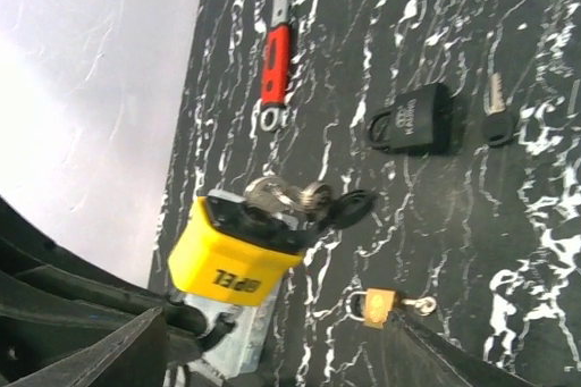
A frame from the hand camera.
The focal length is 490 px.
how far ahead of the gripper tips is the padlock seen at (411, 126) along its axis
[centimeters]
Approx. 29 cm
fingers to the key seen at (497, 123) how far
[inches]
Approx. 13 in
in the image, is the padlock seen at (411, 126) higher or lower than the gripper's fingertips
Higher
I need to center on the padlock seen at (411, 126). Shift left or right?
Right
